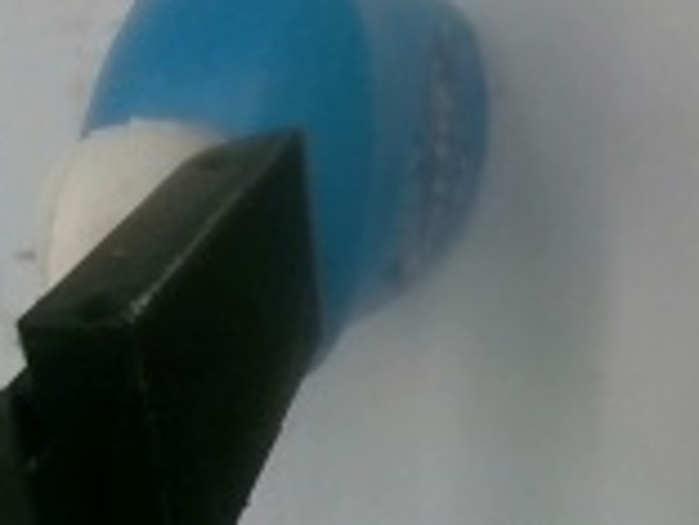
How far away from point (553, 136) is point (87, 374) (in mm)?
259

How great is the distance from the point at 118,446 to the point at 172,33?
4.11 inches

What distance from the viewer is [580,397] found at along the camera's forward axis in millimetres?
330

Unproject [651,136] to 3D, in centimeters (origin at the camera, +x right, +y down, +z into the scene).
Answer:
(9.9, -4.1, 30.7)

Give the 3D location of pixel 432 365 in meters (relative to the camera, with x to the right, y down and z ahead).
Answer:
(0.030, 0.035, 0.341)

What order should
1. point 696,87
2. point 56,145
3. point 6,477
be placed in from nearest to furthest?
point 6,477 < point 696,87 < point 56,145

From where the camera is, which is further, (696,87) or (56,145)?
(56,145)

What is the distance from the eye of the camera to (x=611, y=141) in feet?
1.02

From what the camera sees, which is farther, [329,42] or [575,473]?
[575,473]

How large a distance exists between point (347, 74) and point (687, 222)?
17.8 centimetres

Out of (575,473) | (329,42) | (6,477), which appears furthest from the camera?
(575,473)

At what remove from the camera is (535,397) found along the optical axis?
0.33 m

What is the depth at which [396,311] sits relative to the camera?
1.116 ft

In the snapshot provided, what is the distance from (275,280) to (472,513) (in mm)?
269

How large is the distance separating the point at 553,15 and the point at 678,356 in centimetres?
12.2

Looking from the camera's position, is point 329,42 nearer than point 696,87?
Yes

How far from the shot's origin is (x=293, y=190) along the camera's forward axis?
0.340 ft

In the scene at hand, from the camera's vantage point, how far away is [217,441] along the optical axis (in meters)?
0.09

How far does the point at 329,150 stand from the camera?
0.554ft

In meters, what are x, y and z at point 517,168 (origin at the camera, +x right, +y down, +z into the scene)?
(0.056, -0.031, 0.320)

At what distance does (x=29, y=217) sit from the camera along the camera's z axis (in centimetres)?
36.8

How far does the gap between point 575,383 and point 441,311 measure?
52 millimetres

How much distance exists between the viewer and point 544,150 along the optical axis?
0.32 meters
